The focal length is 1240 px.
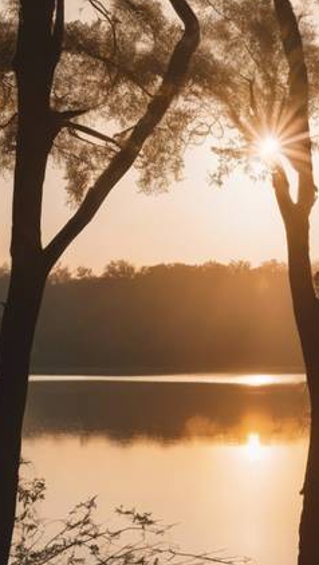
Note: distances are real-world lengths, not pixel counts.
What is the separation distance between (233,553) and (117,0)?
53.1 feet

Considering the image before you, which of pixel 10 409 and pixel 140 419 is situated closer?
pixel 10 409

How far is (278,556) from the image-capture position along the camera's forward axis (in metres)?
26.9

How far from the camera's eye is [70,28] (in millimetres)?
13647

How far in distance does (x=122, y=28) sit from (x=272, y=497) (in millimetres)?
24204

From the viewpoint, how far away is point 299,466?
45.1 metres

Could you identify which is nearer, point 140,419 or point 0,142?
point 0,142

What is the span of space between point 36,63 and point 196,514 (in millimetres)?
21538

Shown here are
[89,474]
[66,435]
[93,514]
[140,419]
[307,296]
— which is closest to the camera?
[307,296]

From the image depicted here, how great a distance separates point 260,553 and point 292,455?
21879 mm

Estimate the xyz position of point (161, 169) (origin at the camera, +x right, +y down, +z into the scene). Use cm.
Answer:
(2, -129, 1409)

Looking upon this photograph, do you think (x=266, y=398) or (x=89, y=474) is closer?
(x=89, y=474)

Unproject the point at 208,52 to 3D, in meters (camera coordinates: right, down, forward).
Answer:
(0.53, -2.52, 13.48)

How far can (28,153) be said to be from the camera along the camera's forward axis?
39.9 ft

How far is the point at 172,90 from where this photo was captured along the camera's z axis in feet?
40.1

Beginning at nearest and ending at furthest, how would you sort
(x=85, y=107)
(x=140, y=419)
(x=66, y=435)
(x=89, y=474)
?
(x=85, y=107) → (x=89, y=474) → (x=66, y=435) → (x=140, y=419)

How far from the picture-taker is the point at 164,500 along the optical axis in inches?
1354

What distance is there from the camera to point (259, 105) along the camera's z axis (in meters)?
12.9

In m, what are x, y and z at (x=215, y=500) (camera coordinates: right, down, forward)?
(1.55, 6.01, 34.80)

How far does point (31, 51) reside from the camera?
40.5ft

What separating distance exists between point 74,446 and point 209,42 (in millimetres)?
35044

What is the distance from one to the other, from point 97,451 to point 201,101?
33.0 metres

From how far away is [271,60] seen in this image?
12943mm
